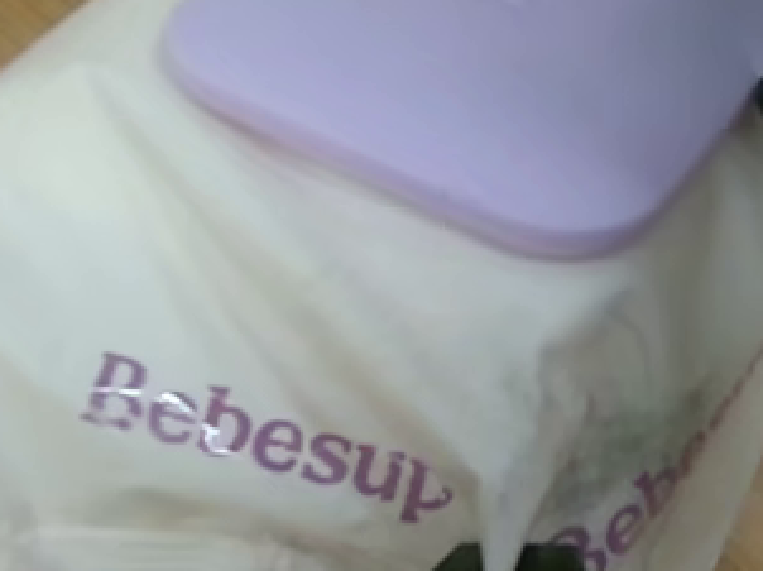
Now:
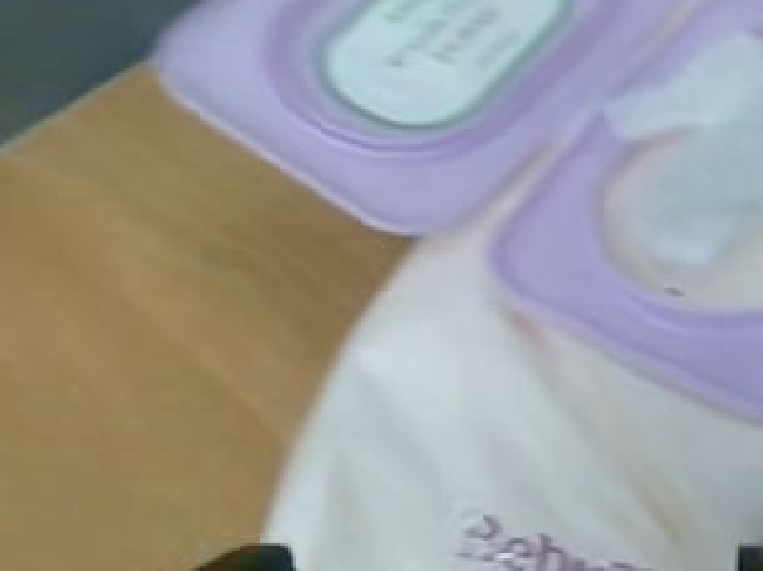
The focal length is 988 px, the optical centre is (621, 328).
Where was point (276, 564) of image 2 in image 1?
on the gripper
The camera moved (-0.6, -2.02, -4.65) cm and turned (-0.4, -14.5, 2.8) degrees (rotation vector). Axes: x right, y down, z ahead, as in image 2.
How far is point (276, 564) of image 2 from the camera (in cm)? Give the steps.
Same point in image 1: it moves with the camera, so can't triangulate
Estimated depth ~ 10.9 cm
